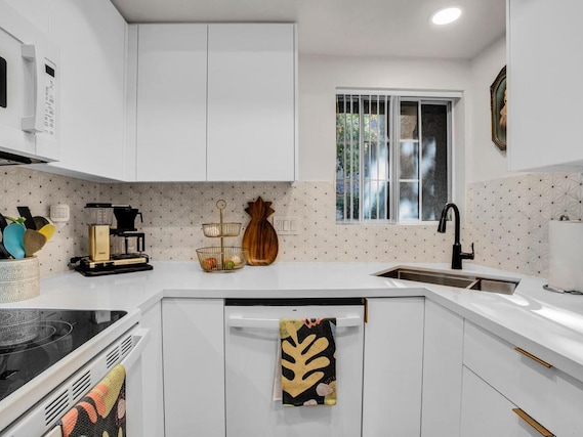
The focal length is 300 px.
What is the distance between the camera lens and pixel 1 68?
0.75 meters

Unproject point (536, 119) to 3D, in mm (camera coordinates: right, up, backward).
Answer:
(880, 359, -1130)

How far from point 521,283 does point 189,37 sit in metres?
2.07

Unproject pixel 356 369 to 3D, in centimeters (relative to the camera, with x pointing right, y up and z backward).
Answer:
(29, -68, -137)

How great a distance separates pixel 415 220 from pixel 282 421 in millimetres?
1491

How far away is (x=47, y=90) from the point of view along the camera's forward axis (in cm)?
86

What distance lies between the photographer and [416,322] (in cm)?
138

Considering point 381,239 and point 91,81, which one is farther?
point 381,239

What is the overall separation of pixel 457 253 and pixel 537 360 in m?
1.08

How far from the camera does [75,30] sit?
1163 millimetres

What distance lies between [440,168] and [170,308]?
1948 mm

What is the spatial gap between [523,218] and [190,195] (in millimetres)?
1911

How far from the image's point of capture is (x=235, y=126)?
1608mm

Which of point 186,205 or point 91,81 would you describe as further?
point 186,205

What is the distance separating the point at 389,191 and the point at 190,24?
1.58 metres

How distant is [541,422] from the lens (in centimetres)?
81

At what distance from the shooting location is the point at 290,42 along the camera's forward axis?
1618 mm

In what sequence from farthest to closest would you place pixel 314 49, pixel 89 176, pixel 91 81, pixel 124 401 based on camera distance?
1. pixel 314 49
2. pixel 89 176
3. pixel 91 81
4. pixel 124 401

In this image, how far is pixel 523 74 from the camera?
1179 millimetres

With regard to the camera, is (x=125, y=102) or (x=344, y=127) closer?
(x=125, y=102)

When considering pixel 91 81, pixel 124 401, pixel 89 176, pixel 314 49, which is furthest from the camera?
pixel 314 49

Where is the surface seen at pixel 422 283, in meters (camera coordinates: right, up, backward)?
(0.61, -0.31, -1.44)

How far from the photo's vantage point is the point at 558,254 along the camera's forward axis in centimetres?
129
